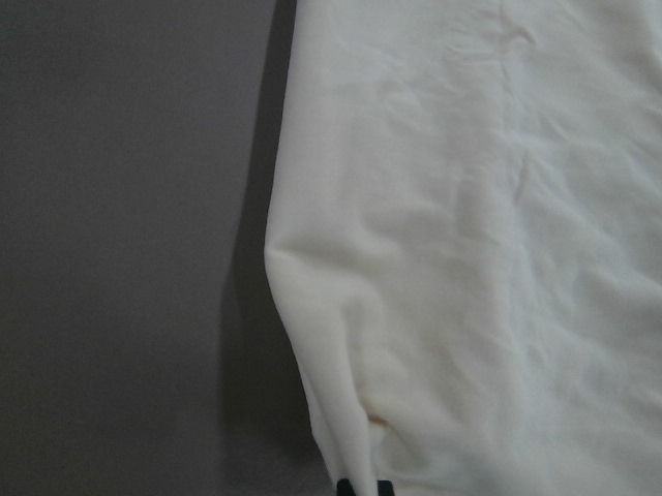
**Question:** So how far away from us is the spot at (x=431, y=335) in this picture in inches?
**Answer:** 6.9 inches

**Question:** Say the depth of the spot at (x=203, y=402). (Unit: inches)
**Answer:** 6.4 inches

**Question:** How much distance separates the camera from the spot at (x=141, y=361) in inches?
**Answer:** 6.2 inches

**Question:** From this vantage point, how far off is the spot at (x=532, y=225) in inches?
**Answer:** 7.8 inches

**Question:** Which is nearer in depth, the spot at (x=388, y=454) or the spot at (x=560, y=310)?
**Answer:** the spot at (x=388, y=454)

**Question:** From this vantage point, how far off is the spot at (x=283, y=133) in inches?
**Answer:** 7.0 inches

